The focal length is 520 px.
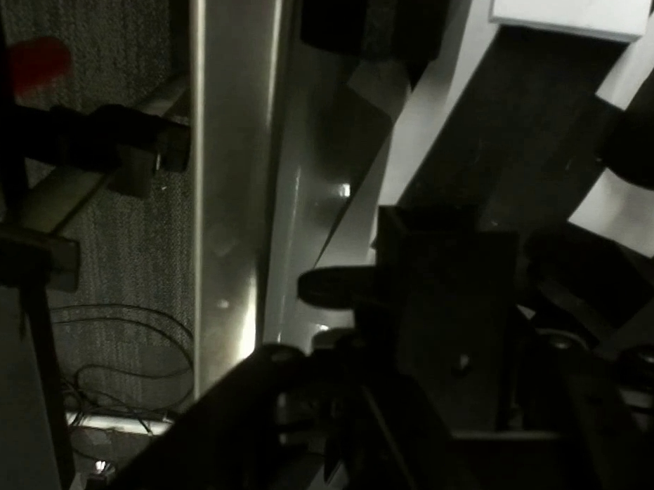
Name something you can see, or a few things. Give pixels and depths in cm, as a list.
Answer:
- drawer [239, 189]: 11.5 cm
- black block [456, 295]: 13.4 cm

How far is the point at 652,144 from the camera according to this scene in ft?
0.507

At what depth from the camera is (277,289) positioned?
0.703ft

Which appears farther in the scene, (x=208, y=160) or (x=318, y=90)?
(x=318, y=90)

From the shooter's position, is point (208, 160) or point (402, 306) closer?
point (208, 160)

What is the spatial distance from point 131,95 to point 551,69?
0.846m

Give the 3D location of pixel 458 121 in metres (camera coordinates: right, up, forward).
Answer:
(0.044, 0.042, 0.173)

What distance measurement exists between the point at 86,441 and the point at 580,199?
143.4 cm

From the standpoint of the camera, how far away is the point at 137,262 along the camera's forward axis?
1.061 meters

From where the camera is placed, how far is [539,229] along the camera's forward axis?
0.196 metres

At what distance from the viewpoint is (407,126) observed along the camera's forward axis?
17.5cm

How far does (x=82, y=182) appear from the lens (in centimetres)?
19.3

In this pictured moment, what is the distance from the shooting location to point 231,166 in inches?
4.40

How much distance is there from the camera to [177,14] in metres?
0.789

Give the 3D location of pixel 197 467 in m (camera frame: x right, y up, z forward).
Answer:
(-0.022, -0.037, 0.086)

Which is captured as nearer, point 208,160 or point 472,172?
point 208,160

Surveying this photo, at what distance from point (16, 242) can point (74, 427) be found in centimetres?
132.0

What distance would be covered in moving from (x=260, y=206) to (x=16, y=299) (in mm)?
67
